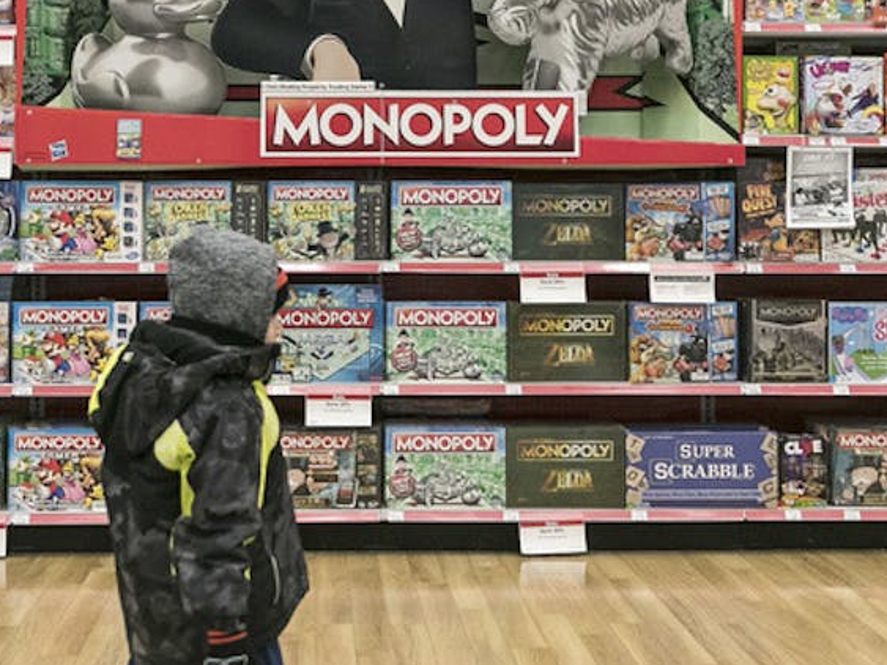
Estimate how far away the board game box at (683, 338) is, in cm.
514.1
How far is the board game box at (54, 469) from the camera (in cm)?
501.2
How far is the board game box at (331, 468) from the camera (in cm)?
503.1
